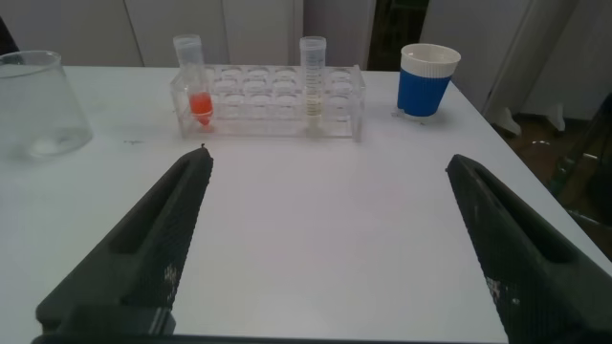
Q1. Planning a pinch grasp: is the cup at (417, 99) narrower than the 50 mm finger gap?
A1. No

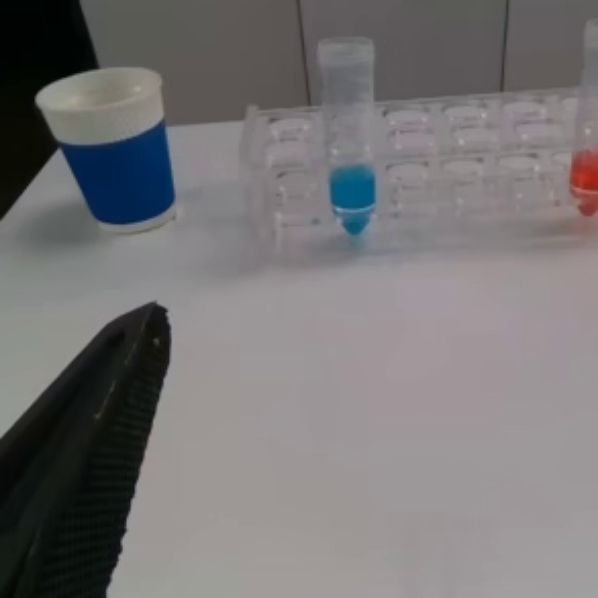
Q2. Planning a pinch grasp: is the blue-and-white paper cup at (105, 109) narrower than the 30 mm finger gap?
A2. No

